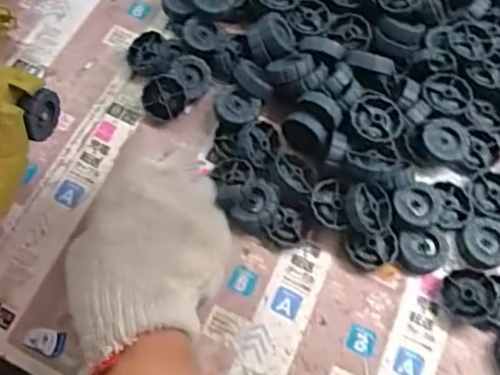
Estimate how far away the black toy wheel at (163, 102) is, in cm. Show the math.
Endpoints: (163, 74), (163, 123)
Physical size ≈ 4.2 cm
Size in the image = 123 - 74 = 49 px
Focal length ≈ 590 px
Distance from the camera = focal length * physical size / size in the image = 590 * 4.2 / 49 = 50.6 cm
